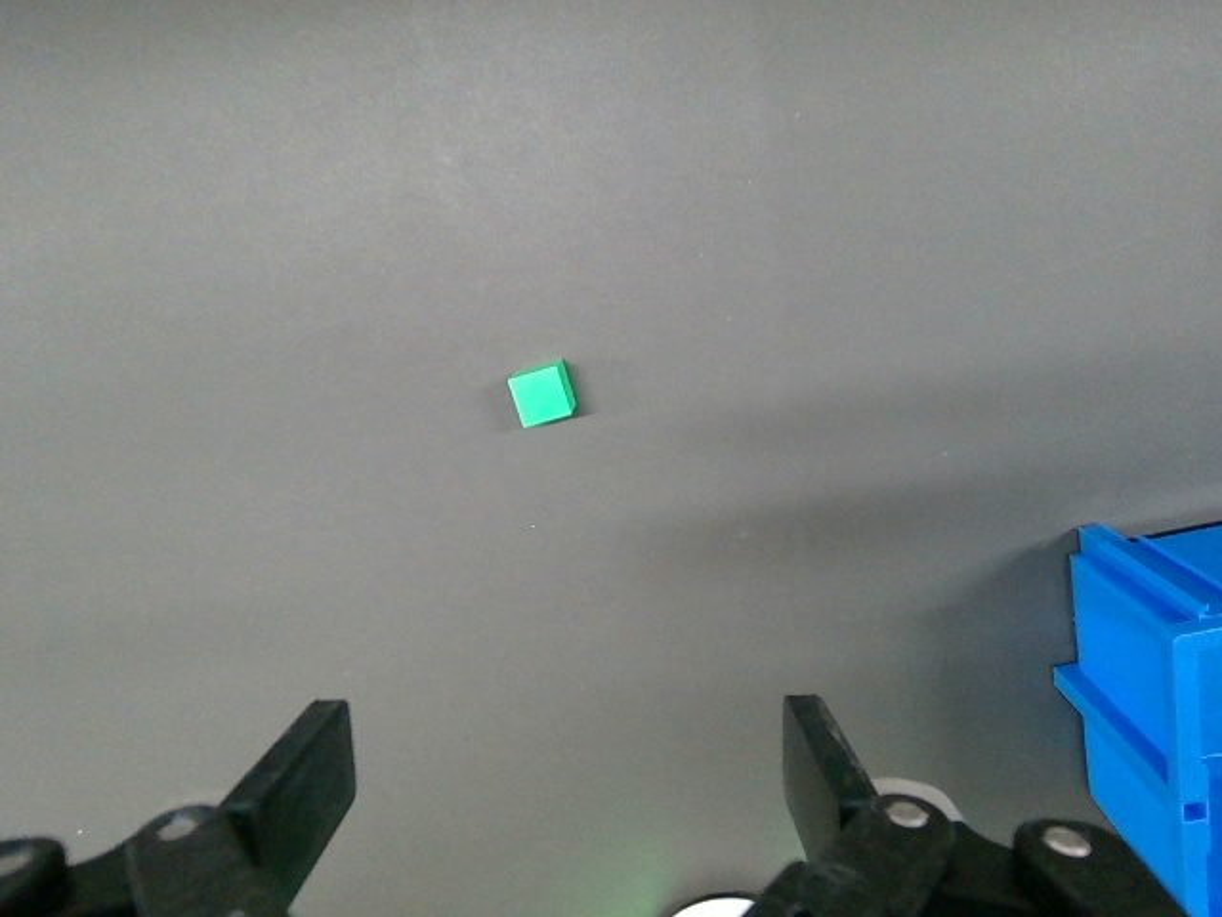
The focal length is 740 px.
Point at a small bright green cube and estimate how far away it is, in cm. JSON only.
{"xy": [541, 390], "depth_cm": 52.6}
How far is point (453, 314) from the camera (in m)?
0.533
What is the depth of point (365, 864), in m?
0.669
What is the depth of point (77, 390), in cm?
56.0
